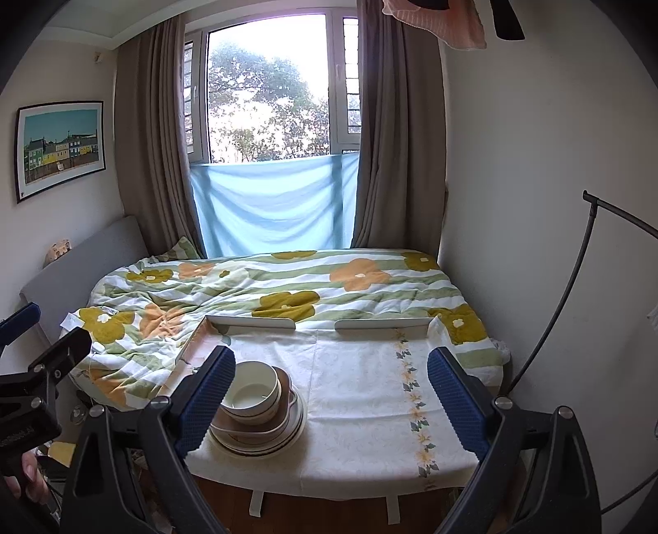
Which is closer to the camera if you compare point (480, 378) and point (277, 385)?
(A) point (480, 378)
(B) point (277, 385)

B

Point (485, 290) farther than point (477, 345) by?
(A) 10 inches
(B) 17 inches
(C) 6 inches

A

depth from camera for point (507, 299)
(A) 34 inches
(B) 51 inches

A

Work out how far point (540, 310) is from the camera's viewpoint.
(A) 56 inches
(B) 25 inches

B

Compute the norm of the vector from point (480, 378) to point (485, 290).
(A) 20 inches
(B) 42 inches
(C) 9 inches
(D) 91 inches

A

